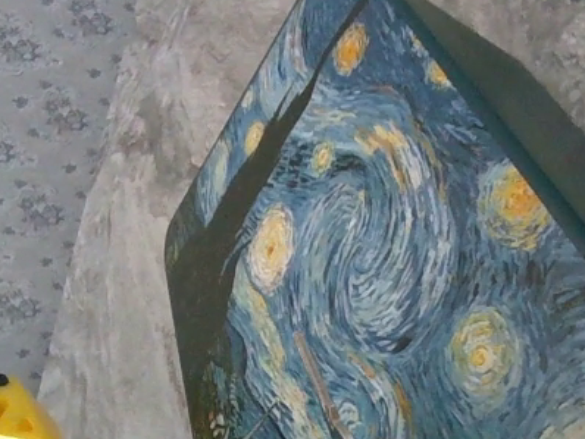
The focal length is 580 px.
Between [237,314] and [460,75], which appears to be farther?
[237,314]

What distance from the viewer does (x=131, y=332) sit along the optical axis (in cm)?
45.6

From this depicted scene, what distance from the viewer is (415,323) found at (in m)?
0.105

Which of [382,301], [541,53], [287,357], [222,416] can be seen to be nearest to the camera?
[382,301]

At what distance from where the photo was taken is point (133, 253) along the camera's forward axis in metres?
0.493

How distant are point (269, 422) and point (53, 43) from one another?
659mm

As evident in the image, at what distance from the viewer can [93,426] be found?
48.7cm

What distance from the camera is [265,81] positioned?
0.574 ft

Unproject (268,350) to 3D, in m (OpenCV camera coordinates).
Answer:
(-0.006, 0.033, 0.145)

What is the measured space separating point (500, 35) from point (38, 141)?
613 millimetres

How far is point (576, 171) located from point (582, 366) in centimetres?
3.8

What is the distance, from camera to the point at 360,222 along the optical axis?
0.125m

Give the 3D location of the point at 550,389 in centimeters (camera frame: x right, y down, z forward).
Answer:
(3.8, 2.5, 8.0)

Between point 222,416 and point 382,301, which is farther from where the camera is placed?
point 222,416

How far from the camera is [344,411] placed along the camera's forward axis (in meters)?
0.117

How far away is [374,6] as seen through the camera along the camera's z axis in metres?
0.136

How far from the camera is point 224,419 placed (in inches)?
6.19

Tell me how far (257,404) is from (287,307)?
0.026 m

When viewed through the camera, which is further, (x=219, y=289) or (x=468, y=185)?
(x=219, y=289)

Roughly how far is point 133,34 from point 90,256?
241 mm

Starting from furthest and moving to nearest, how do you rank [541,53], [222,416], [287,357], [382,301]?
1. [541,53]
2. [222,416]
3. [287,357]
4. [382,301]

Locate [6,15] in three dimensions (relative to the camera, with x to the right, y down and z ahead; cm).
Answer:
(-30.5, -21.8, 66.6)
